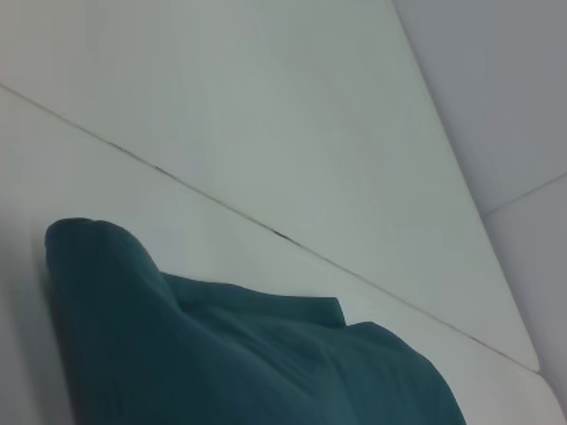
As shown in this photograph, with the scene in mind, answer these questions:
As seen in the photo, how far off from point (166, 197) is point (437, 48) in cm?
72.1

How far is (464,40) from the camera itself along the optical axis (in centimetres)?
104.0

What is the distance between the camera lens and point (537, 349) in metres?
0.88

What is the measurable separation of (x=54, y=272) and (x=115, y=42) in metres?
0.19

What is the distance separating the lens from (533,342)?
2.907ft

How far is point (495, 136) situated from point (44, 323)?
769 millimetres

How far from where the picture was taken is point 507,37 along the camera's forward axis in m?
1.00

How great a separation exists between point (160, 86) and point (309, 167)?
165 mm

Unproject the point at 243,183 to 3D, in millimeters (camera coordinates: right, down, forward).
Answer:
(-24, -17, 497)

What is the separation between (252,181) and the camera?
509mm

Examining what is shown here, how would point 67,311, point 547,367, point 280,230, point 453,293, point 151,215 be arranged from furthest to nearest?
point 547,367 > point 453,293 > point 280,230 > point 151,215 > point 67,311

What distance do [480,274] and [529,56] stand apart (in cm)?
29.1

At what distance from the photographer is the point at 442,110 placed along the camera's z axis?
1.03 meters

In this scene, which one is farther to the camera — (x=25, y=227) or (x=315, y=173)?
(x=315, y=173)

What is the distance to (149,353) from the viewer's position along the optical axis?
0.27m

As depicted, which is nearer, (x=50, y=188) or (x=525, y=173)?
(x=50, y=188)

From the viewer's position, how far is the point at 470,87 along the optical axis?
1.02 meters

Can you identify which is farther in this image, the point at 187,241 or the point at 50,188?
the point at 187,241

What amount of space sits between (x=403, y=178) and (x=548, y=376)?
264 mm

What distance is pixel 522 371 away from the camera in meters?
0.80

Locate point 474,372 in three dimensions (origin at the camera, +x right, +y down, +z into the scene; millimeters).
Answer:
(151, 128, 678)

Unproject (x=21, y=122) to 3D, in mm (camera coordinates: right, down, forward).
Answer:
(-112, -38, 346)

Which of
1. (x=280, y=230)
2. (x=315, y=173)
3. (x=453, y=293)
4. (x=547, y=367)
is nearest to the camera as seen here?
(x=280, y=230)
